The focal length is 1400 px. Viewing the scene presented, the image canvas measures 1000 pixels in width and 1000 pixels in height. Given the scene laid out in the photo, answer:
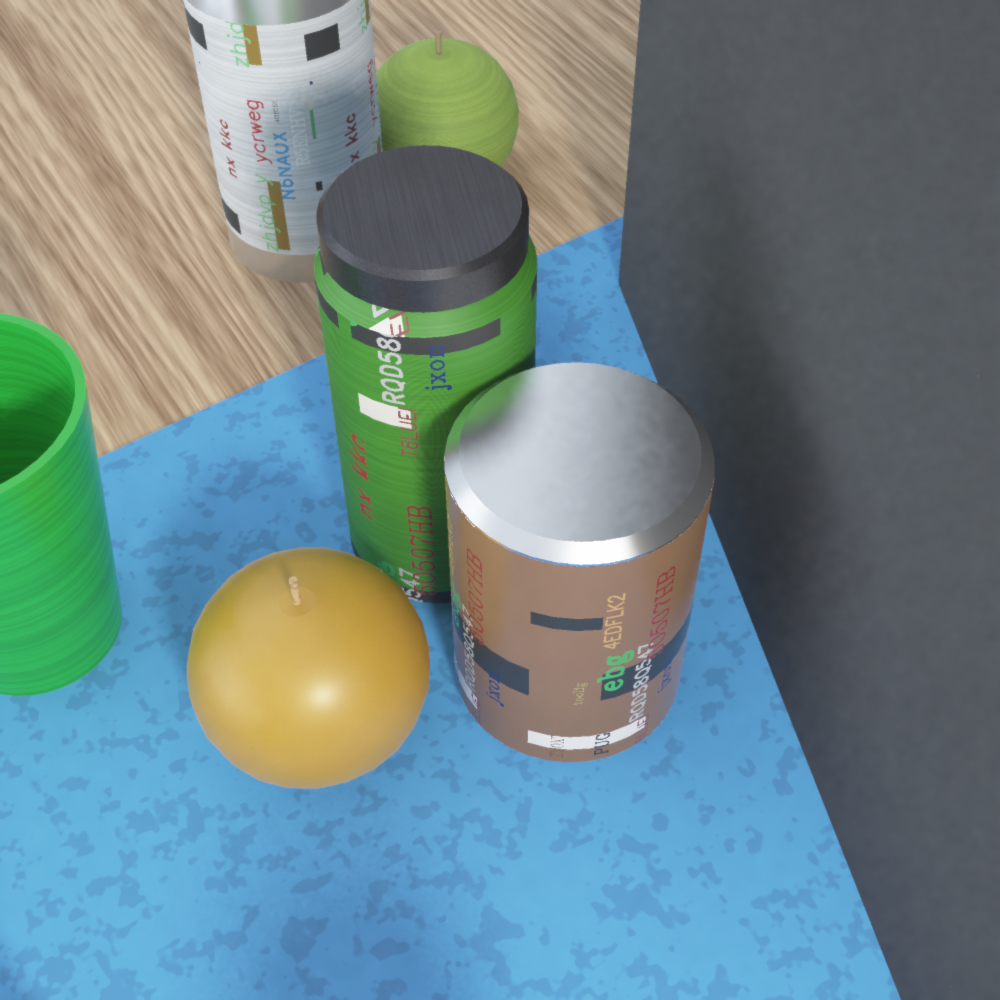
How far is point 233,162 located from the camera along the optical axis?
553mm

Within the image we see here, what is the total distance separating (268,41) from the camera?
50.4cm

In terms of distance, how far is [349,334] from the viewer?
39.0 centimetres

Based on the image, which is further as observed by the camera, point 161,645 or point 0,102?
point 0,102

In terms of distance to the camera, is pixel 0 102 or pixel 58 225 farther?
pixel 0 102

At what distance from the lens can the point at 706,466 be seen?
37.7 cm

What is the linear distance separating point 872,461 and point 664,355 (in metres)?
0.19

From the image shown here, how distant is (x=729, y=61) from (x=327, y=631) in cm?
20.3

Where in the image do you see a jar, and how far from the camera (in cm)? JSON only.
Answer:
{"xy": [417, 336], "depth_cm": 38.0}

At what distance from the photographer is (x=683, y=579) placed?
1.268 ft

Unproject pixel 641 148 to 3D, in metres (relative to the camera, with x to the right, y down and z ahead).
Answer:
(0.053, -0.131, 0.519)

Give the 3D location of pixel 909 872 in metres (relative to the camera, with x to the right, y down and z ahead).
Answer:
(0.109, 0.099, 0.370)

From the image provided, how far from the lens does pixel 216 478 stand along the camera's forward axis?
1.702 ft

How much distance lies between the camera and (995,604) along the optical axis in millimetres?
298

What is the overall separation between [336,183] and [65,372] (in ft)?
0.33

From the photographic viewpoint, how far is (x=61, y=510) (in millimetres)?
399

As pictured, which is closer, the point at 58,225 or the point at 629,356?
the point at 629,356

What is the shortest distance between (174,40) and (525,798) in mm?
464
